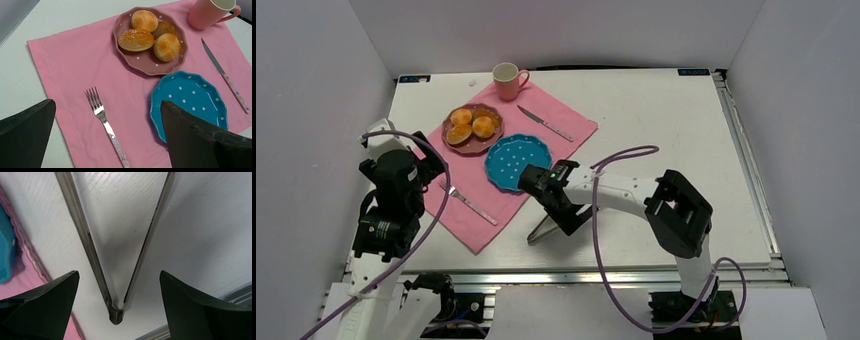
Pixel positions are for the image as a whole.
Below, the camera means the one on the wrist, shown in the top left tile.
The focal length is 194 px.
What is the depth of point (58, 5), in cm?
48.1
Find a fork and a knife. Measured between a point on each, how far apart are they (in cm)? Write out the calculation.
Fork: pixel (100, 113), depth: about 40.9 cm
Knife: pixel (225, 77), depth: about 51.4 cm
Difference in the image plane: about 33.7 cm
Depth difference = 51.4 - 40.9 = 10.5 cm
Total distance = sqrt(difference in the image plane^2 + depth difference^2) = sqrt(33.7^2 + 10.5^2) = 35.3 cm
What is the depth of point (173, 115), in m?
0.122
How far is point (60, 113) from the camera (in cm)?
39.2
